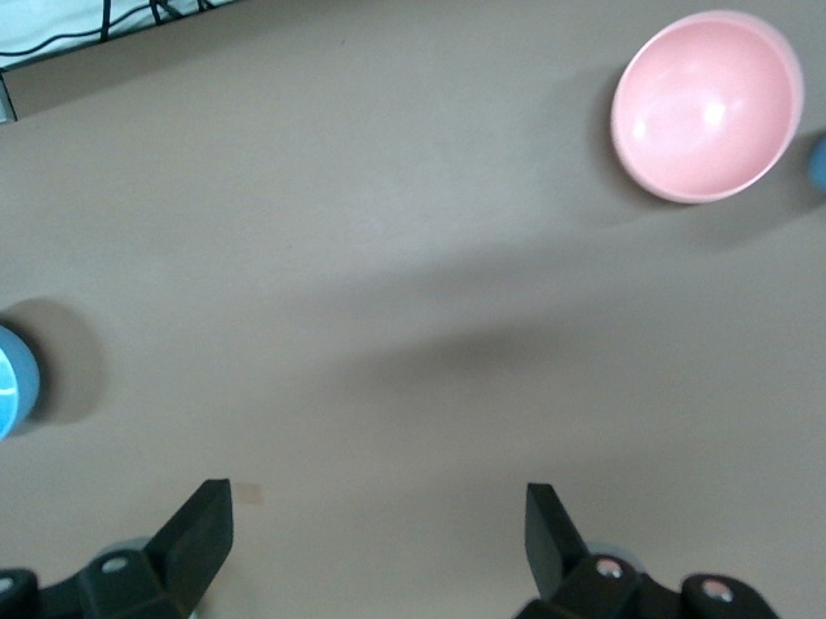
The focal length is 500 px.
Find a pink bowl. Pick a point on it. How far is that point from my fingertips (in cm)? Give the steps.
Where the fingertips would meet: at (383, 493), depth ≈ 16.4 cm
Pink bowl: at (705, 107), depth ≈ 41.0 cm
Ahead = object depth − fingertip depth = 41.0 − 16.4 = 24.6 cm
Right of the fingertips ≈ 25.0 cm
Down from the fingertips ≈ -22.9 cm
Total distance = √(ahead² + right² + down²) = √(24.6² + 25.0² + (-22.9)²) = 41.9 cm
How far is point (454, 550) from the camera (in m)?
0.509
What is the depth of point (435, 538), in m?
0.508
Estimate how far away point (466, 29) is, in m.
0.429
